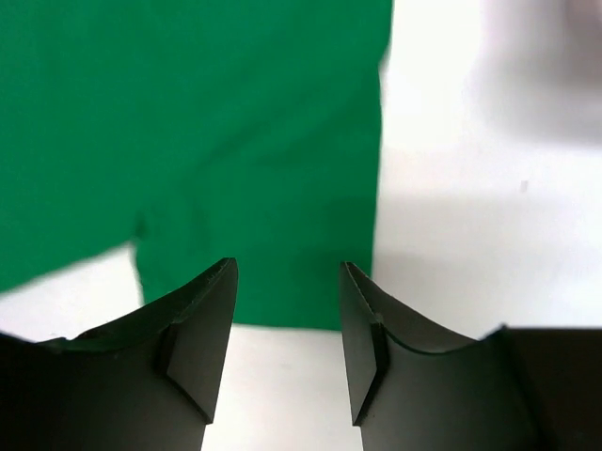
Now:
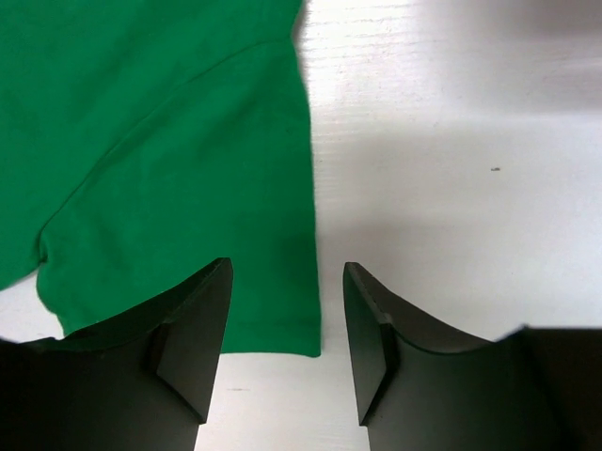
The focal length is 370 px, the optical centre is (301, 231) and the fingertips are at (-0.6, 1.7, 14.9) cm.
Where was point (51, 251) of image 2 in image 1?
[151, 225]
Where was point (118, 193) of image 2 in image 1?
[217, 181]
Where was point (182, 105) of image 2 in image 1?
[282, 115]
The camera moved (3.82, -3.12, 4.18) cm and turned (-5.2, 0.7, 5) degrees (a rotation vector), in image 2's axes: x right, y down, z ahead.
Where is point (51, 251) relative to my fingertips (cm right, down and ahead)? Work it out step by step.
In image 1: (151, 225)
Lens distortion: small
With the camera's turn undone = (151, 225) rotated by (5.2, -0.7, -5) degrees = (144, 205)
Disparity in x = 144 − 51 = 93 px
Pixels from centre = 144 − 301 = -157 px
Depth = (focal length × move right − pixels from centre × move ahead) ÷ disparity = (370 × 3.82 − (-157) × 4.18) ÷ 93 = (1413.4 − (-656.26)) ÷ 93 = 2069.66 ÷ 93 = 22.3 cm
Right of the camera ≈ -15.3 cm
Down from the camera ≈ 1.2 cm
From the fingertips = (right, down, depth) − fingertips = (-15.3, 1.2, 22.3) − (-0.6, 1.7, 14.9) = (-14.7, -0.5, 7.4) cm
Would closing now pinch that exact spot? no
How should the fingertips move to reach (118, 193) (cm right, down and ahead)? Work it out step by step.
In image 1: (217, 181)
Lens distortion: small
With the camera's turn undone = (217, 181) rotated by (5.2, -0.7, -5) degrees = (205, 154)
Disparity in x = 205 − 118 = 87 px
Pixels from centre = 205 − 301 = -96 px
Depth = (focal length × move right − pixels from centre × move ahead) ÷ disparity = (370 × 3.82 − (-96) × 4.18) ÷ 87 = (1413.4 − (-401.28)) ÷ 87 = 1814.68 ÷ 87 = 20.9 cm
Right of the camera = (x − centre x) × depth ÷ focal length = (118 − 301) × 20.9 ÷ 370 = -10.3 cm
Down from the camera = (y − centre y) × depth ÷ focal length = (193 − 231) × 20.9 ÷ 370 = -2.1 cm
From the fingertips = (right, down, depth) − fingertips = (-10.3, -2.1, 20.9) − (-0.6, 1.7, 14.9) = (-9.7, -3.8, 6.0) cm
Would closing now pinch that exact spot? no
